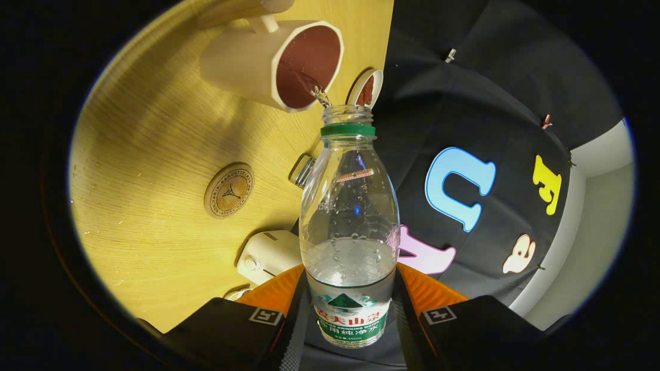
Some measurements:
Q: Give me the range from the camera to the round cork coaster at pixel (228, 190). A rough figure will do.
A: 10 inches
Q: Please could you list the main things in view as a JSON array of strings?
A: ["clear plastic bottle", "cup with a reddish-brown inside", "round brown coaster", "white object", "blue letter U", "yellow letter F", "pink letter", "small pale letter", "black fabric", "gripper fingers with orange parts"]
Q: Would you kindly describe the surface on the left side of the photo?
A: It is a light yellowish surface with a wood-grain look.
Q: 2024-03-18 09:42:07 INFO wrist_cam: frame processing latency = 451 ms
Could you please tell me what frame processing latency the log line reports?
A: The log line reports a frame processing latency of 451 ms.
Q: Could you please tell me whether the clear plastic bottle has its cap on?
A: The bottle is open, with no cap on its mouth.
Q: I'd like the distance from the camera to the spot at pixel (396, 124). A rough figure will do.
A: 28 inches
